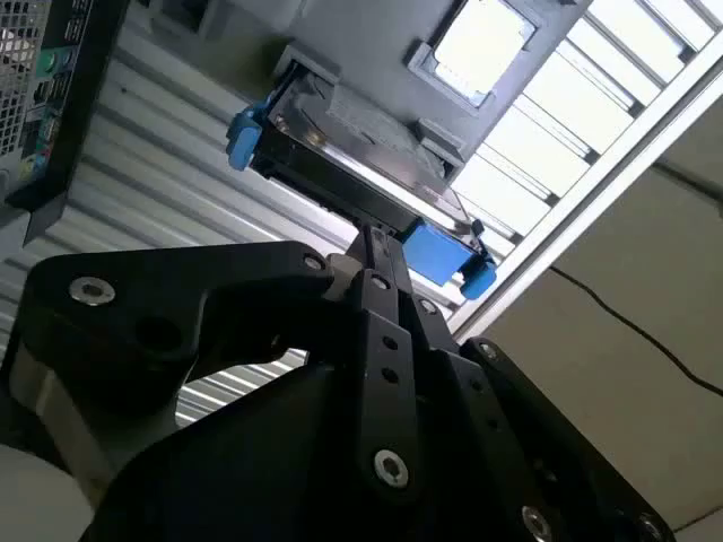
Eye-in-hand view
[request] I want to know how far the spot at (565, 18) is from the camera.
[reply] approx. 26.5 centimeters
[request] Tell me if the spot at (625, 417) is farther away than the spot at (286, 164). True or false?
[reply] true
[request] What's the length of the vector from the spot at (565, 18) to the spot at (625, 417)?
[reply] approx. 46.9 centimeters
